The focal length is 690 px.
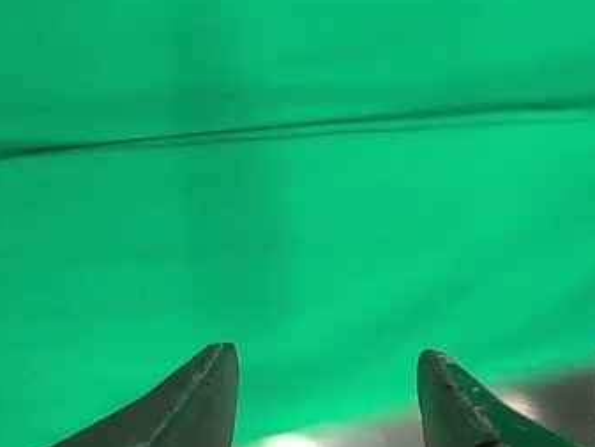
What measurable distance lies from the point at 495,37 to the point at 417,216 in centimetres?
6.3

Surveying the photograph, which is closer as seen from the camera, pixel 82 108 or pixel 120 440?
pixel 120 440

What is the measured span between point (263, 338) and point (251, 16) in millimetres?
103

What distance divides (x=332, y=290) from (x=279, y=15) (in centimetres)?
8.9

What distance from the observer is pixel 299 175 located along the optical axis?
0.224m

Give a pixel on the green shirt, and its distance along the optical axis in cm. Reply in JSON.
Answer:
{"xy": [334, 113], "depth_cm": 22.4}

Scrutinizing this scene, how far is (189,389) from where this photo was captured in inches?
4.43

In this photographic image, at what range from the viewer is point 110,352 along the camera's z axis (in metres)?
0.225

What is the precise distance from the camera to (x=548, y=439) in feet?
0.297

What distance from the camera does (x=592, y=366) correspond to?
10.29 inches

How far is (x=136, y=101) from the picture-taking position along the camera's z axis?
0.214 m

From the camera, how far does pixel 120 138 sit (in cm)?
21.5

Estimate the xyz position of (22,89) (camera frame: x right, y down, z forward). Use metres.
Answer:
(-0.080, -0.039, 0.207)

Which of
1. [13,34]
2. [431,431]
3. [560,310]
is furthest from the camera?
[560,310]

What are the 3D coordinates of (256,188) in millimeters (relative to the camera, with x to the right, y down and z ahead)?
(-13, -11, 223)

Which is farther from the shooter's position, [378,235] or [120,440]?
[378,235]

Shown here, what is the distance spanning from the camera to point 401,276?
0.235 metres
